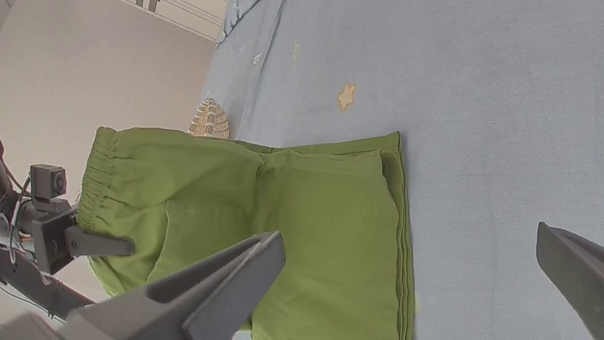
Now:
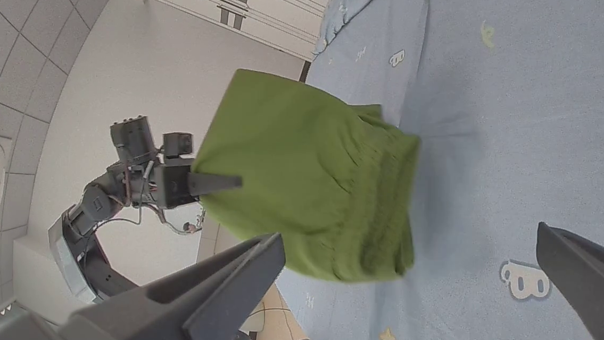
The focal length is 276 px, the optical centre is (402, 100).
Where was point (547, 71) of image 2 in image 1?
[309, 80]
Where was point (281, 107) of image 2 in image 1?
moved
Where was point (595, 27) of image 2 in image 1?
[334, 52]
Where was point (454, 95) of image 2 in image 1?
[272, 92]
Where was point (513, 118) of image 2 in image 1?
[290, 110]
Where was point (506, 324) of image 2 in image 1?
hidden
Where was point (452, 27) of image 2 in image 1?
[283, 40]
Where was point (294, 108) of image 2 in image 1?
moved
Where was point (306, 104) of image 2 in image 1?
moved
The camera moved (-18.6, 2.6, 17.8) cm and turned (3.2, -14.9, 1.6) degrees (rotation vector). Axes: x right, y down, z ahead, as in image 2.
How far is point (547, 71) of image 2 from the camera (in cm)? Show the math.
Match in image 1: (309, 80)
Lens distortion: too large to triangulate
Depth ≈ 26.8 cm
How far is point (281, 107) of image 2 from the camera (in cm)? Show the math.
Match in image 1: it moved, so can't triangulate
Depth ≈ 31.6 cm
